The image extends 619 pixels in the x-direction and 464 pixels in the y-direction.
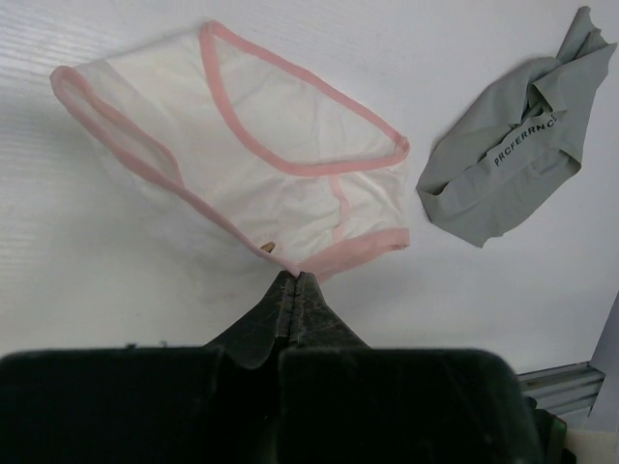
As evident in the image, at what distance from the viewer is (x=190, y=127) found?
0.242 metres

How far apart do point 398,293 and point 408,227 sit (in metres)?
0.067

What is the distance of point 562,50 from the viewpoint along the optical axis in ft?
1.226

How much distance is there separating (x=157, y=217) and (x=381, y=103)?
0.190m

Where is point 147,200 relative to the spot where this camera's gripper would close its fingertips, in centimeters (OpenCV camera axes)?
(-10.0, -4.0, 9.4)

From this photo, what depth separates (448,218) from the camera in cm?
36.4

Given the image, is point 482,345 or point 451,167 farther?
point 482,345

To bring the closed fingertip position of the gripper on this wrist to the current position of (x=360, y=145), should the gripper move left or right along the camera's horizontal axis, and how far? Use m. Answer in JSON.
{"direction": "right", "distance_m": 0.044}

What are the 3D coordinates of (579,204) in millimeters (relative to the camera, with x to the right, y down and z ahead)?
(341, -42, 477)

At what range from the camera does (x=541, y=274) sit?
1.584ft

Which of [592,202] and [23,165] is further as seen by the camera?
[592,202]

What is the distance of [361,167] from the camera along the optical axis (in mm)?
310

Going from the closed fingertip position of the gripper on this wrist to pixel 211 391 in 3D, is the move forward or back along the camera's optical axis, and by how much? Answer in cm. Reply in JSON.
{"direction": "back", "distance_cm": 11.3}

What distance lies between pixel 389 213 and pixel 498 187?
129 millimetres

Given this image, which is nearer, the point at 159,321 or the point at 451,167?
the point at 159,321

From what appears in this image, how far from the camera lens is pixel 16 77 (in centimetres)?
19.6

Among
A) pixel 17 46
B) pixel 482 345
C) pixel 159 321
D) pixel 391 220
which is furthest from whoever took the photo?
pixel 482 345

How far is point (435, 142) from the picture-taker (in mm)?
339

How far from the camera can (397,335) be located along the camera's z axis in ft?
1.278

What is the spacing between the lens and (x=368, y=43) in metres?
0.280

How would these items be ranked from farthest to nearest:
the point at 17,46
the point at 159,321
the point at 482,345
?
the point at 482,345, the point at 159,321, the point at 17,46

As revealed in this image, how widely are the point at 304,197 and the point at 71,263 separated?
16.3 centimetres

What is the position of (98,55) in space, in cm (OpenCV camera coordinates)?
(-11.9, -10.1, 20.8)

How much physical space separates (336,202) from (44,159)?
0.197 m

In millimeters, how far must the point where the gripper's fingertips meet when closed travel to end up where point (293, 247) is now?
154

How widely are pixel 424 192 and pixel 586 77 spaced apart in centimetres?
20.8

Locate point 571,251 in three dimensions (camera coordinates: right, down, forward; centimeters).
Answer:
(34.6, 1.9, 50.1)
